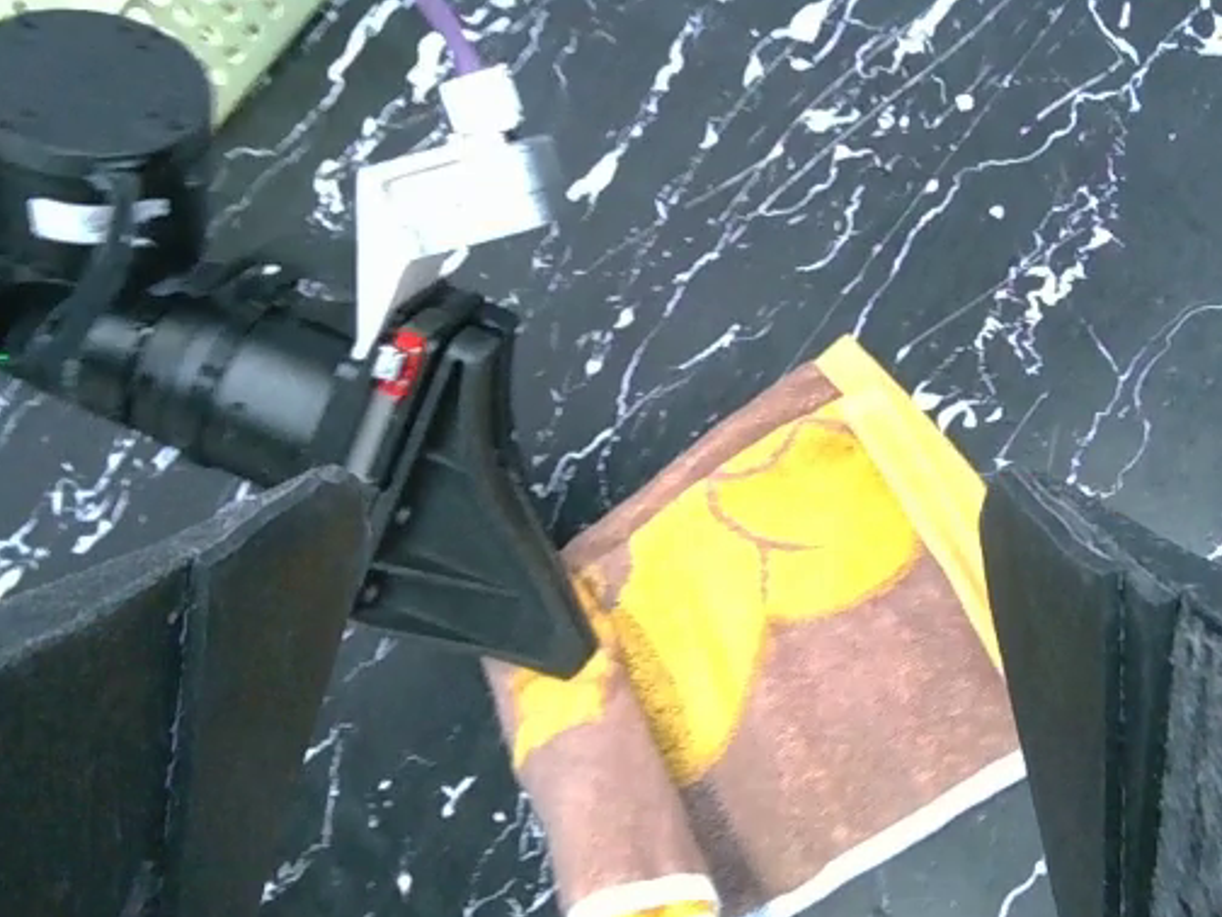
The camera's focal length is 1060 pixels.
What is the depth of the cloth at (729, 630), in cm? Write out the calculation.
True span ≈ 14.2 cm
Endpoints: (645, 489), (872, 868)
Span in pixels = √((872 − 645)² + (868 − 489)²) = 442 px
Distance from the camera = focal length × true span ÷ span in pixels = 1060 × 14.2 ÷ 442 = 34.1 cm
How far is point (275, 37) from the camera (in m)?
0.539
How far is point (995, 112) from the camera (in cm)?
38.8
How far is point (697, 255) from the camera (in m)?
0.413
